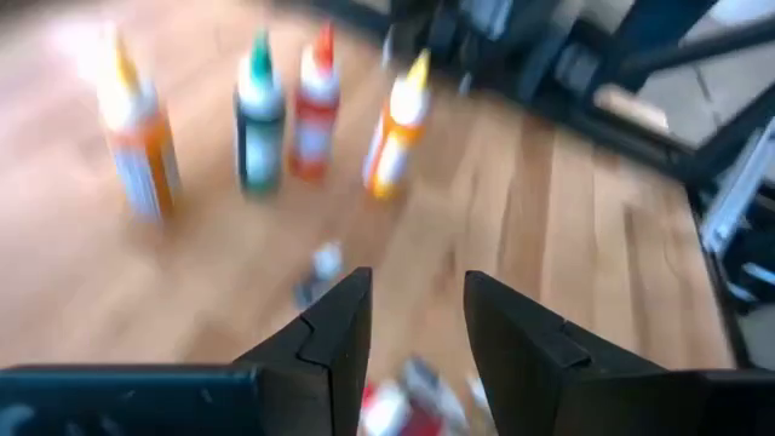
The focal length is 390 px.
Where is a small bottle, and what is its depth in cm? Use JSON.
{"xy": [402, 119], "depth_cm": 28.4}
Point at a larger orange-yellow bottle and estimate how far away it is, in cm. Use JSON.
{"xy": [136, 120], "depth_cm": 21.5}
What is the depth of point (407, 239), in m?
0.325
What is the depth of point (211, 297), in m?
0.254
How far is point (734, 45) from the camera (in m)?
0.400
